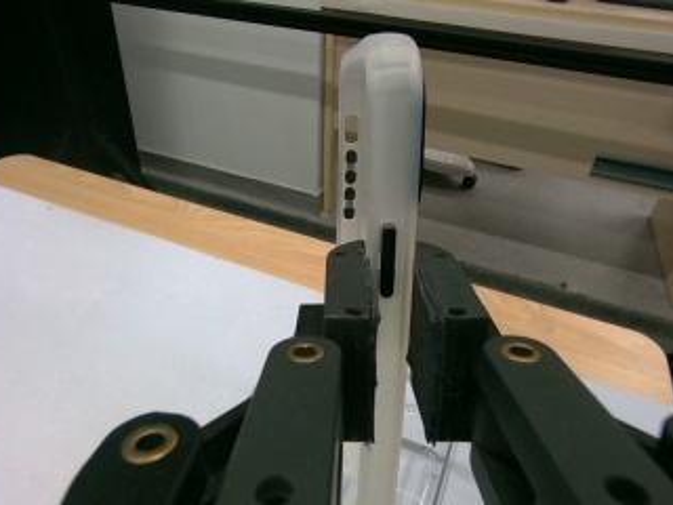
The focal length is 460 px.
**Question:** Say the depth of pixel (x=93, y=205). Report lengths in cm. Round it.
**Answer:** The camera is 54 cm from pixel (x=93, y=205).

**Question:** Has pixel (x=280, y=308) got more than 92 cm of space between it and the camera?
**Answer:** No.

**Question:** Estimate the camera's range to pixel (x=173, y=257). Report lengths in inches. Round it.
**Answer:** 17 in, roughly.

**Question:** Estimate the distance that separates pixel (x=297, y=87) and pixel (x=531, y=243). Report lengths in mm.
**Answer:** They're about 945 mm apart.

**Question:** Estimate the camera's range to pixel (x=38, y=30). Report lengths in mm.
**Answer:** Looks like 1276 mm.

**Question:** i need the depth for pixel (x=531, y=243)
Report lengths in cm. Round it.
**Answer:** The depth is 157 cm.

